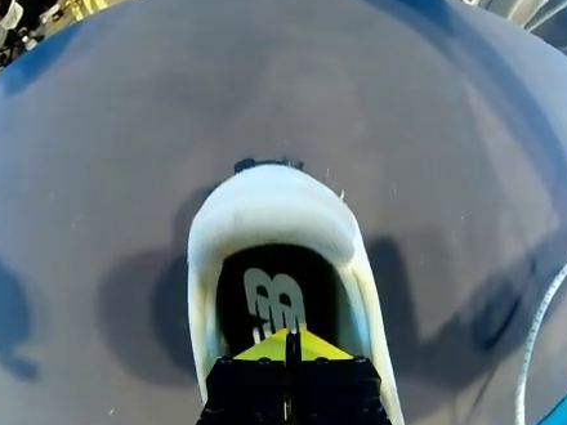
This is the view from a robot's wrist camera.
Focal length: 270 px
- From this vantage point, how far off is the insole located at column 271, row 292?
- 0.120 metres
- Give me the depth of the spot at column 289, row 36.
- 0.192 metres
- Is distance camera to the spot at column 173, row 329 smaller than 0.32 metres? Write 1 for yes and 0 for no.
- 1
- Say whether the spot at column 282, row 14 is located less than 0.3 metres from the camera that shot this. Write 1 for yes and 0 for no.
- 1
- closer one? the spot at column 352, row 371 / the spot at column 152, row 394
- The spot at column 352, row 371
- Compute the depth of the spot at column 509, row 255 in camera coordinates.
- 0.189 metres
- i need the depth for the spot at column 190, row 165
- 0.177 metres
